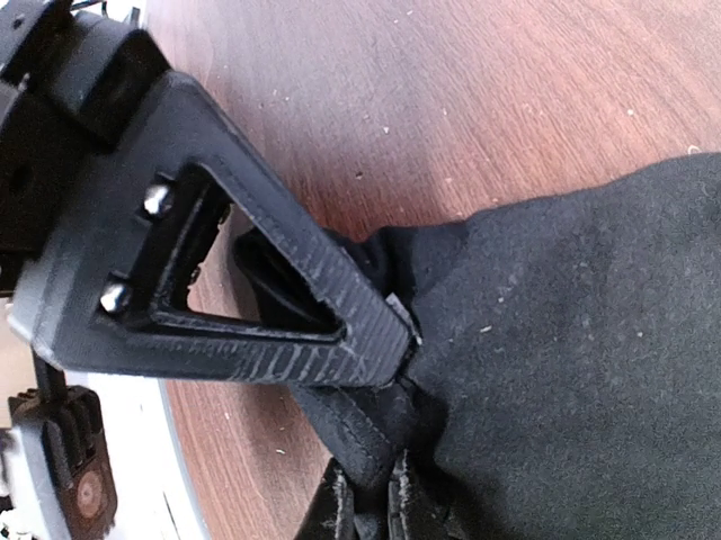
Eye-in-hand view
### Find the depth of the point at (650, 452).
5.6 cm

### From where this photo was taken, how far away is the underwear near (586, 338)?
6.8 cm

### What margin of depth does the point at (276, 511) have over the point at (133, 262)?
6.4 cm

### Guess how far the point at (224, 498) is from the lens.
14.8 cm

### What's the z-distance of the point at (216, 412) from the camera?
15.1 cm

